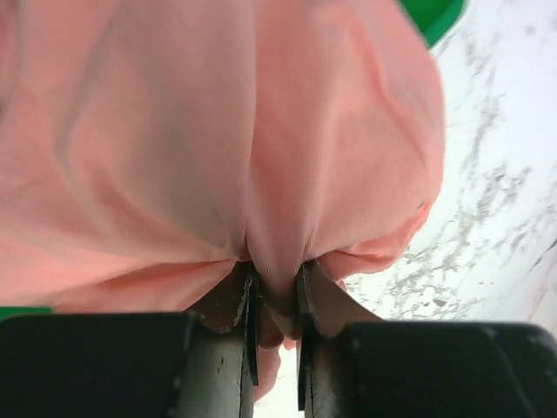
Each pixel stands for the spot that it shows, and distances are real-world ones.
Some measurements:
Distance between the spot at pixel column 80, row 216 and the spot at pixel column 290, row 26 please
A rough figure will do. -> 12 cm
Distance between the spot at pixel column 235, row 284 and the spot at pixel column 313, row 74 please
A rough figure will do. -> 8 cm
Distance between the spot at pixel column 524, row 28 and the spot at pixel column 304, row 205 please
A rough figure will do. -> 34 cm
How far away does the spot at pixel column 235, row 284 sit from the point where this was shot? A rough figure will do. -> Approximately 10 cm.
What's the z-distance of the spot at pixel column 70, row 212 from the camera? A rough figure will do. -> Maybe 14 cm.
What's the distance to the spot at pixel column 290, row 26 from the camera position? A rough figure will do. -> Roughly 13 cm.
